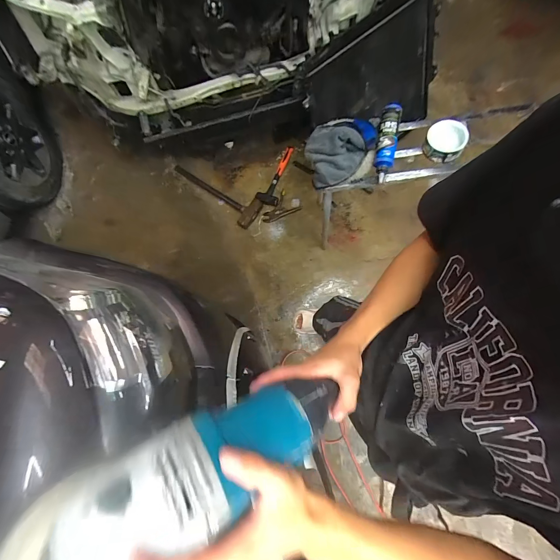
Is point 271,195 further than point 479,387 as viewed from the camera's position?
Yes

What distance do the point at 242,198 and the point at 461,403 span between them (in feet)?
4.651

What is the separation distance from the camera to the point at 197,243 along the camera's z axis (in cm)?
163.3

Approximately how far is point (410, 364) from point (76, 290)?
53.3cm

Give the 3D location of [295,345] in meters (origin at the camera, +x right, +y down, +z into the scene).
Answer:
(0.072, 0.311, 1.358)

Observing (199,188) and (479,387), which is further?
(199,188)

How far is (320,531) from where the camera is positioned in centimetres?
25.7

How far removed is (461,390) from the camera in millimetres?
300

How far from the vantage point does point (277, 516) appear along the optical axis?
23.7 cm

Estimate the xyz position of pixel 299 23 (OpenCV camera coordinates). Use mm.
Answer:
(83, -1120, 1246)

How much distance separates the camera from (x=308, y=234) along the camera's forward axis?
149.9cm

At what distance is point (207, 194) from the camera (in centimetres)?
156.9

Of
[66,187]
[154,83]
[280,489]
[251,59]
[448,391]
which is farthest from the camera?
[66,187]

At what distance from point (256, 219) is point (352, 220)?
500 mm

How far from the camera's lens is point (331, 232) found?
1457mm

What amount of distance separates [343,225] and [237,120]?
707 mm

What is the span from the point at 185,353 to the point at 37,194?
1.565 m

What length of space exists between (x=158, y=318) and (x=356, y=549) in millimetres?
445

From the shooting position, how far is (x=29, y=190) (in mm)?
1446

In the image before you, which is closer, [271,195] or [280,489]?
[280,489]

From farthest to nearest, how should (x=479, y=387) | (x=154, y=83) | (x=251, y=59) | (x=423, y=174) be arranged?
(x=251, y=59), (x=154, y=83), (x=423, y=174), (x=479, y=387)

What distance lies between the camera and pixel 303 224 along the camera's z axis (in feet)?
4.962

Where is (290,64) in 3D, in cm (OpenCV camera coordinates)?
(4.3, -87.2, 115.5)
